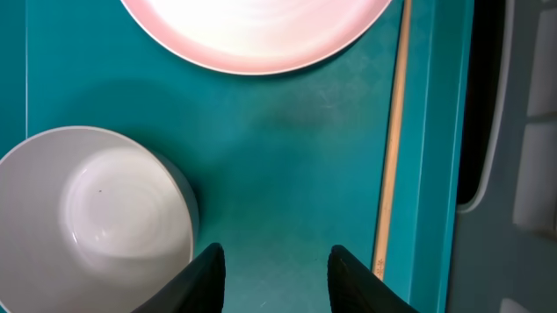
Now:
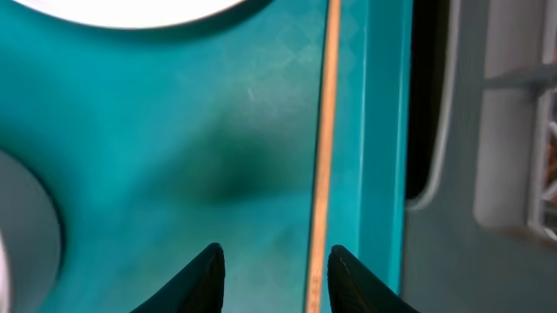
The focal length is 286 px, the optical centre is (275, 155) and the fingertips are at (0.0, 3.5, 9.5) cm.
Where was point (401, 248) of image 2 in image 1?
[451, 244]
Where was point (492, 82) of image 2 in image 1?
[533, 119]
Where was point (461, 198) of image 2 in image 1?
[503, 206]
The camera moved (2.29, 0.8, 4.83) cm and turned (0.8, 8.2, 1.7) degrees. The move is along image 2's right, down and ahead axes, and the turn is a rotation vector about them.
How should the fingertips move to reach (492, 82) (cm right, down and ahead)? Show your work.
Same point in image 1: (533, 119)
Lens distortion: small
With the camera's turn undone = (533, 119) rotated by (-0.8, -8.2, -1.7) degrees = (466, 120)
Disparity in y = 120 − 82 = 38 px
Pixels from centre = 120 − 155 = -35 px
Depth = (focal length × move down − pixels from centre × move ahead) ÷ disparity = (286 × 0.8 − (-35) × 4.83) ÷ 38 = (228.8 − (-169.05)) ÷ 38 = 397.85 ÷ 38 = 10.5 cm
Right of the camera = (x − centre x) × depth ÷ focal length = (492 − 275) × 10.5 ÷ 286 = 8.0 cm
Down from the camera = (y − centre y) × depth ÷ focal length = (82 − 155) × 10.5 ÷ 286 = -2.7 cm
Offset = (right, down, depth) − fingertips = (8.0, -2.7, 10.5) − (0.0, 3.5, 9.5) = (8.0, -6.2, 1.0) cm
Between the fingers? no
